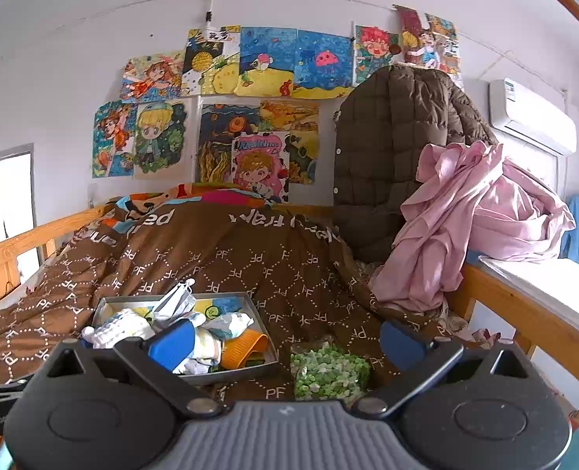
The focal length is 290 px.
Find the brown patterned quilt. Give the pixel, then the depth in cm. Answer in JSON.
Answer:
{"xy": [245, 261], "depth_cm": 76.9}

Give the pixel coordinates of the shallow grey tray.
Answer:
(259,324)

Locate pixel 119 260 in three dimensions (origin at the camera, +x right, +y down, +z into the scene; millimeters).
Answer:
(-492, 68, 734)

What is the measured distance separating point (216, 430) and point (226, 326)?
472 mm

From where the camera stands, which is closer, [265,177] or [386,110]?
[386,110]

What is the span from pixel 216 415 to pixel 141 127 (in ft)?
4.630

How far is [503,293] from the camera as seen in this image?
40.6 centimetres

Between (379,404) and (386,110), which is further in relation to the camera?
(386,110)

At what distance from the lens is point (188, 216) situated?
2.776 ft

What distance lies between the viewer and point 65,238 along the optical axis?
0.817 metres

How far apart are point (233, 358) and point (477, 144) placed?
71.7 cm

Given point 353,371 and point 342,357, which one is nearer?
point 353,371

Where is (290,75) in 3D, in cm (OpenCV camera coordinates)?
(0.7, -72.0, 116.2)

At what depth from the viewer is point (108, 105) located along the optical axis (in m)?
1.120

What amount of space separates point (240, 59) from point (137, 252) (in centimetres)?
96.0

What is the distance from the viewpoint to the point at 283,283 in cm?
73.8

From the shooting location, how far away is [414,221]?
611 mm

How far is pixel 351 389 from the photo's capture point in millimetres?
380

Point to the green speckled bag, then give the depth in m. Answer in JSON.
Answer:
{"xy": [329, 372], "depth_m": 0.410}

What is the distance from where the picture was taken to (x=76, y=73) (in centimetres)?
105.2
